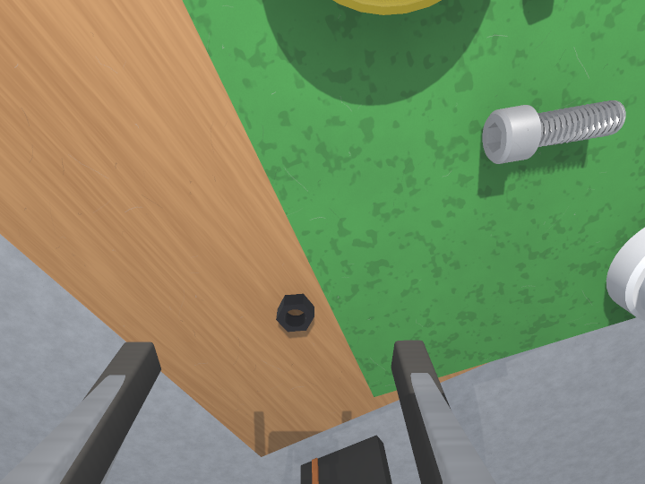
For this image, determine the depth of the bolt seen at column 546, row 129. [m]

About 0.179 m.

Tell me how far it is between the nut seen at column 295, row 320 and the bolt seen at column 546, row 129. [m]

Approximately 0.209 m.

Next: the spot at column 488, row 314 or the spot at column 133, row 60, which is closer to the camera?

The spot at column 133, row 60 is closer to the camera.

I want the depth gap: how far behind the spot at column 466, row 3 is the nut seen at column 295, row 320 in m?

Roughly 0.082 m.

How far away does the spot at column 268, row 211 sit from the point where this was shot in m?

Looks like 0.219 m.

